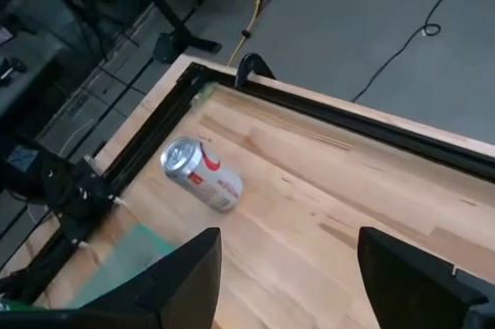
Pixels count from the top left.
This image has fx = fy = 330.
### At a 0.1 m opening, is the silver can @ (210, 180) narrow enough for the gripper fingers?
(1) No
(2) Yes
(2) Yes

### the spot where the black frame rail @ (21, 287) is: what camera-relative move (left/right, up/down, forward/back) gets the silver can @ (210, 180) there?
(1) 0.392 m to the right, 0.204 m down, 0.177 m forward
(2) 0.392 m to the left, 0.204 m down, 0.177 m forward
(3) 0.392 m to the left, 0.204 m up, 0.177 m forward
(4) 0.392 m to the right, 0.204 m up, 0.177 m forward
(2) 0.392 m to the left, 0.204 m down, 0.177 m forward

